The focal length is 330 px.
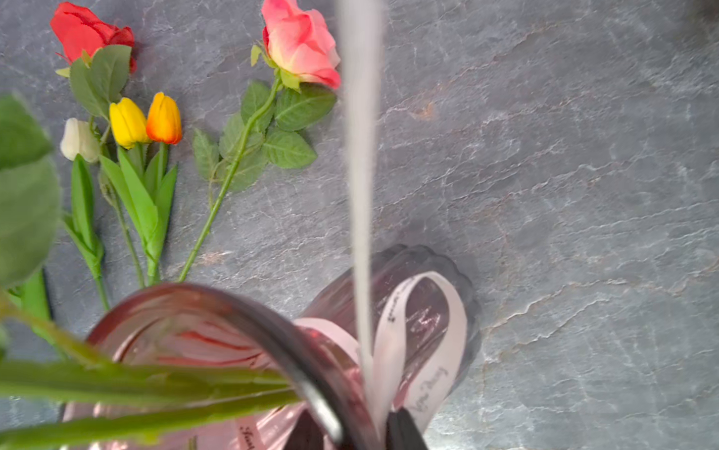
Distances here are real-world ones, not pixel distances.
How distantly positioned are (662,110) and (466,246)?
6.71 inches

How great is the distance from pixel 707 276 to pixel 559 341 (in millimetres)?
106

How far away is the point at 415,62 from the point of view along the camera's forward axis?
308mm

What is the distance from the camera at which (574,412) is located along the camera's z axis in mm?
242

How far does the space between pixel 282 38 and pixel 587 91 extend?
9.81 inches

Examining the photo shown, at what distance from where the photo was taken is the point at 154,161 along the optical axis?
33.7 cm

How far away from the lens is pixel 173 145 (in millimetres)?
354

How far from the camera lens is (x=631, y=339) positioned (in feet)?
0.79

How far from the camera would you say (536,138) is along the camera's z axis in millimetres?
276

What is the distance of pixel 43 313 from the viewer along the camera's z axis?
1.154 feet

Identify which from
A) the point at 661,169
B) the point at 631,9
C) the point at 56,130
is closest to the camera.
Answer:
the point at 661,169

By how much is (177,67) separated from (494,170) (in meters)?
0.34

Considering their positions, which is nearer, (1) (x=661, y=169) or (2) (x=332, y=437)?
(2) (x=332, y=437)

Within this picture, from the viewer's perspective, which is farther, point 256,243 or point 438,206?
point 256,243

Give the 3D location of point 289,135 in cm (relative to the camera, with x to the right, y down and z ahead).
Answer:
(-6.5, -7.7, 30.9)

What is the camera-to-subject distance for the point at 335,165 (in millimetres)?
310

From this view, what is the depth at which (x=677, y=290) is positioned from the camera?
240 mm

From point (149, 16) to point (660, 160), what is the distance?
1.699 ft

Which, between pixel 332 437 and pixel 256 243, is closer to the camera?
pixel 332 437

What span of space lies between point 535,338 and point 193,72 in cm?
40.7

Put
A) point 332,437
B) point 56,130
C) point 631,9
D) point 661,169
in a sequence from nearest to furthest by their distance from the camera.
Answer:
point 332,437
point 661,169
point 631,9
point 56,130

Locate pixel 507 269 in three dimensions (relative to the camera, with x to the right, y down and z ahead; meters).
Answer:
(0.118, 0.033, 0.266)

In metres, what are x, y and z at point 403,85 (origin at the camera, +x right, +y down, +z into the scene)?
(0.039, -0.116, 0.307)
